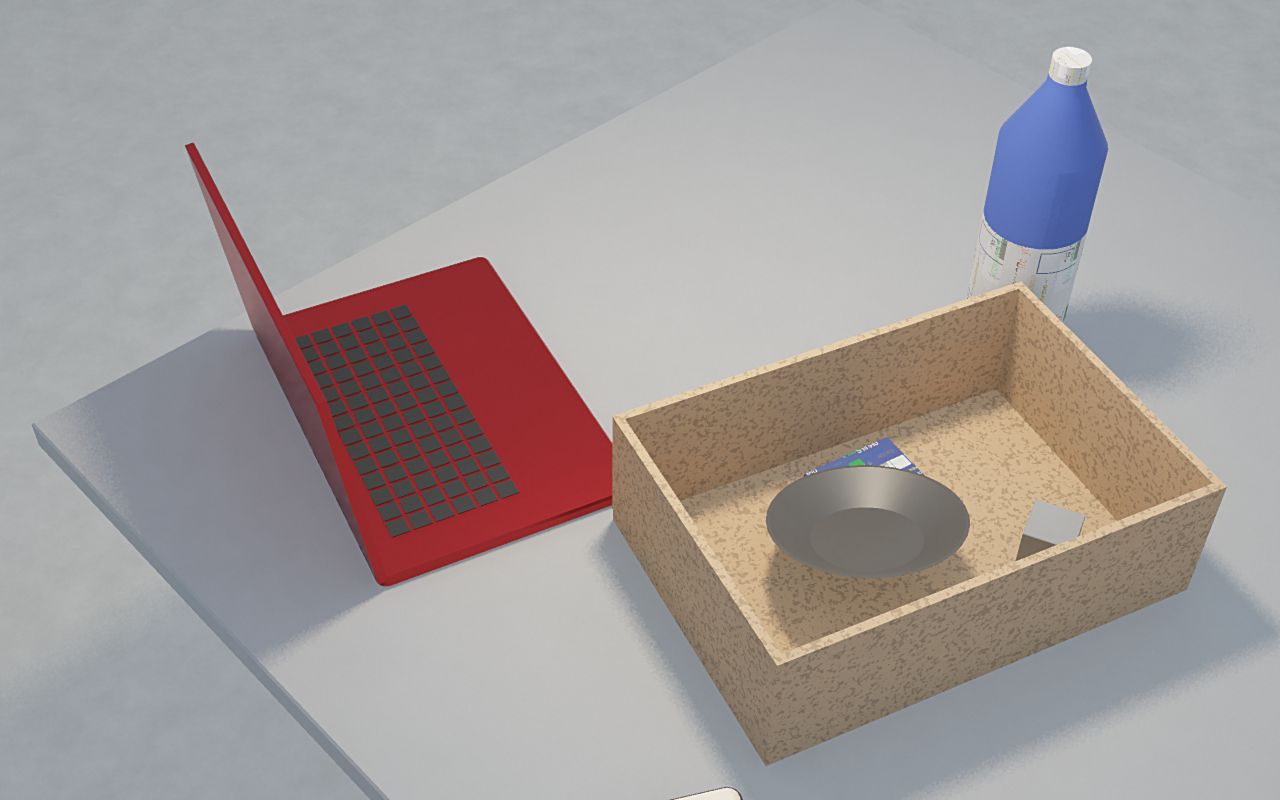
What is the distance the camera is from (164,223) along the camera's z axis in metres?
2.674

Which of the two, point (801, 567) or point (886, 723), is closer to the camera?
point (886, 723)

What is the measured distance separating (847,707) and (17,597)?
1.363 m

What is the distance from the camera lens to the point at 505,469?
1.336 m

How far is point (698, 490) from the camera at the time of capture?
1.328 metres

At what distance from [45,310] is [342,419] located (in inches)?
52.50

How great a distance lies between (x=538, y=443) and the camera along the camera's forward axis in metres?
1.359

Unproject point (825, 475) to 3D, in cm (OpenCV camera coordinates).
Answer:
(15.0, 6.1, 129.1)

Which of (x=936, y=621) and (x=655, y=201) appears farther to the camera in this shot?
(x=655, y=201)

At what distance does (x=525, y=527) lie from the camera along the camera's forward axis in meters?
1.292

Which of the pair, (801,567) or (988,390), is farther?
(988,390)

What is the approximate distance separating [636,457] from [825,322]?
35.4 cm

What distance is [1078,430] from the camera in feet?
4.349

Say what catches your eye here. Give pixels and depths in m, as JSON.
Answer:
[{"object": "laptop", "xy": [428, 409], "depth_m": 1.386}]

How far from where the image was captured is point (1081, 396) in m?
1.307

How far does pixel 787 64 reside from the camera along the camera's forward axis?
1807 millimetres

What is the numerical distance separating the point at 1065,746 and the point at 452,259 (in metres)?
0.738

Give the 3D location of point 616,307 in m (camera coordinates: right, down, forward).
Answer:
(-0.022, -0.087, 1.504)
